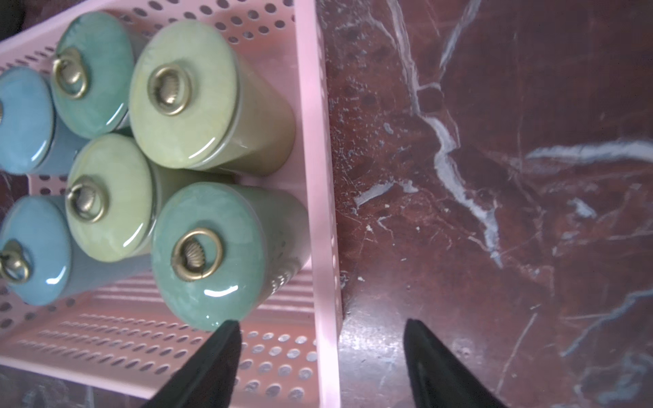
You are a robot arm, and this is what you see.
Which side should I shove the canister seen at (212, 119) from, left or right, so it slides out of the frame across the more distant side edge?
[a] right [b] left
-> b
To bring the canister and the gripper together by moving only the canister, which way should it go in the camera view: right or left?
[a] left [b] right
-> b
